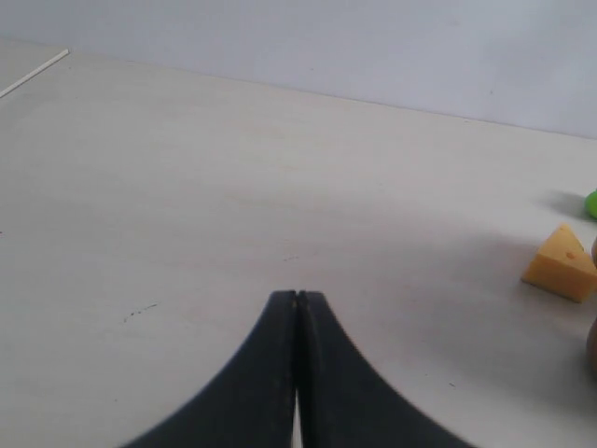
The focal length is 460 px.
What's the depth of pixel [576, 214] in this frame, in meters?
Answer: 0.480 meters
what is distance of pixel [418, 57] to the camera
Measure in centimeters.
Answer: 61.7 centimeters
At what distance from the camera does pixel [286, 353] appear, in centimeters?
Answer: 8.7 centimeters
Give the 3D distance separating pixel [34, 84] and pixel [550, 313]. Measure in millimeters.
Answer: 625 millimeters
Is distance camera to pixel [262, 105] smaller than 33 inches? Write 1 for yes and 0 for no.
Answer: 1
